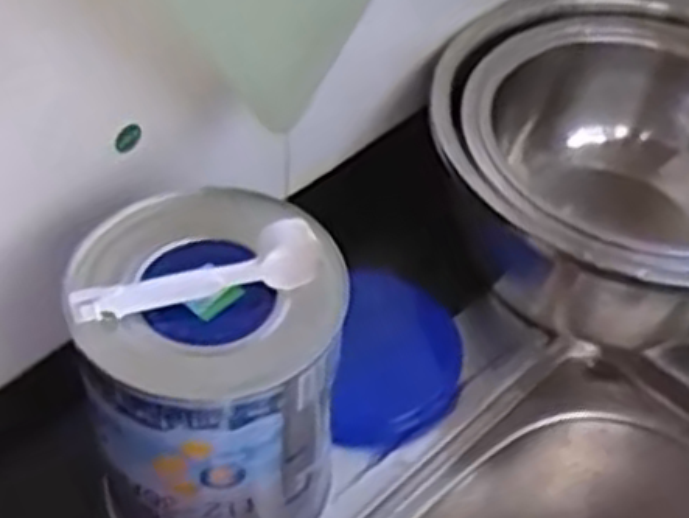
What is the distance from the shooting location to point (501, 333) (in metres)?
0.688

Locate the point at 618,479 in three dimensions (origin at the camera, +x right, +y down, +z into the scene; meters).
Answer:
(0.180, 0.146, 0.678)

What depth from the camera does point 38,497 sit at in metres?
0.583

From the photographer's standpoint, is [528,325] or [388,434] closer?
[388,434]

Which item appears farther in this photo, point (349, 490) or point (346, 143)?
point (346, 143)

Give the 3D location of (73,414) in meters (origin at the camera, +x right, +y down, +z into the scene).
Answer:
(-0.159, 0.091, 0.590)

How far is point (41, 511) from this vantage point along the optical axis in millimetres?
584

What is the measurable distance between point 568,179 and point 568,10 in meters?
0.114

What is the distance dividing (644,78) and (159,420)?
0.436 m

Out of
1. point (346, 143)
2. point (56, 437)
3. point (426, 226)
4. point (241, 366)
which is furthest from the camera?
point (426, 226)

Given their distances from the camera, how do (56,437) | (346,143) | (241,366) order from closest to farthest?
(241,366), (56,437), (346,143)

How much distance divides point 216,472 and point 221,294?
8.2cm

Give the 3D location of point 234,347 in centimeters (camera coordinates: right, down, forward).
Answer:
(-4.8, 3.9, 44.2)

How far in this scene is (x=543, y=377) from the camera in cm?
67.9

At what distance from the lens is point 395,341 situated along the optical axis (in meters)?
0.650

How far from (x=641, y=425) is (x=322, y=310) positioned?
0.310m

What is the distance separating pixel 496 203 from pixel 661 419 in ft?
0.600

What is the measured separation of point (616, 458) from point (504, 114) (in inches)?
9.46

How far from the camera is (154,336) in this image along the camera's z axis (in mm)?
447

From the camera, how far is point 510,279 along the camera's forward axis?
693mm

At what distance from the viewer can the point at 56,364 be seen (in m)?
0.581

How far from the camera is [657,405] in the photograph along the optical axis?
696 millimetres

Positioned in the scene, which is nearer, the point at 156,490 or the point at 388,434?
the point at 156,490
